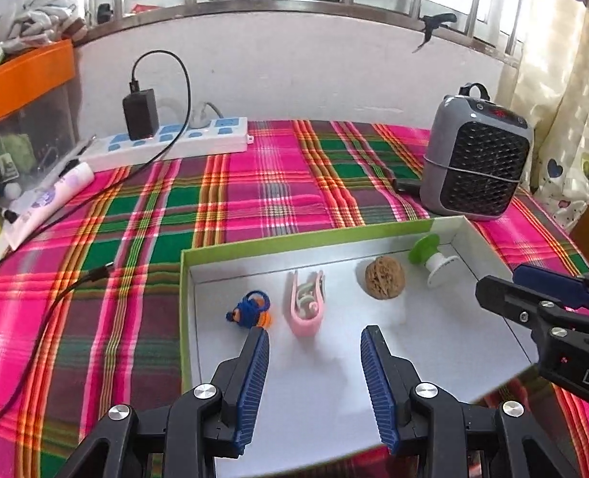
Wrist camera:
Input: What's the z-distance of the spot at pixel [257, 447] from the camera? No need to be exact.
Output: 13 centimeters
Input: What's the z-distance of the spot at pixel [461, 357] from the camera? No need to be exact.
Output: 17 centimeters
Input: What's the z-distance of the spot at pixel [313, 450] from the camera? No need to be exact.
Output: 13 centimeters
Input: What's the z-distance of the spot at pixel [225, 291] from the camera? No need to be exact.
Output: 21 centimeters
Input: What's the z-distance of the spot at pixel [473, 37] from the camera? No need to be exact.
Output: 47 centimeters
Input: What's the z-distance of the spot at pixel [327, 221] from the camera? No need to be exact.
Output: 28 centimeters
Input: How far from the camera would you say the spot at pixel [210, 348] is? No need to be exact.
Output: 18 centimeters
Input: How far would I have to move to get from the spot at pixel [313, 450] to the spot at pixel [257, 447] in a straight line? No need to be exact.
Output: 3 centimeters
